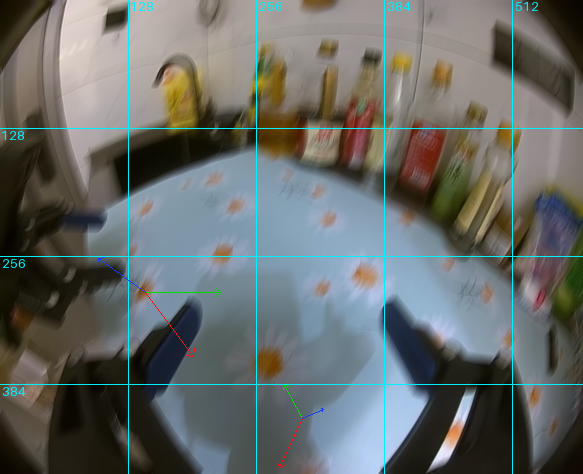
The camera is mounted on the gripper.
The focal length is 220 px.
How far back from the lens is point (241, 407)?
12.9 centimetres.

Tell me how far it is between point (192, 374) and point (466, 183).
42.9 centimetres.

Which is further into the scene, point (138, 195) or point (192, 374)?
Point (138, 195).

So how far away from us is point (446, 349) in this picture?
6.2 centimetres.

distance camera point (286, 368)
15.6 centimetres.

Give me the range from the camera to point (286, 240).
26.7 centimetres.

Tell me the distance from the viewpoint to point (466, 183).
26.4 centimetres.

